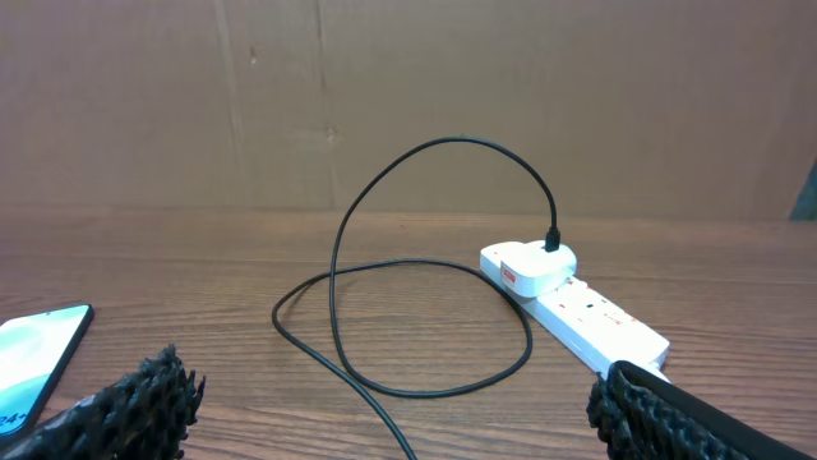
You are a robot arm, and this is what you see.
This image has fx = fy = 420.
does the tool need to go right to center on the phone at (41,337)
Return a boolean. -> false
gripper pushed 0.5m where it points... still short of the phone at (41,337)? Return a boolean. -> false
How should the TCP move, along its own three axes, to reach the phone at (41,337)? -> left 0.336m, down 0.177m, forward 0.227m
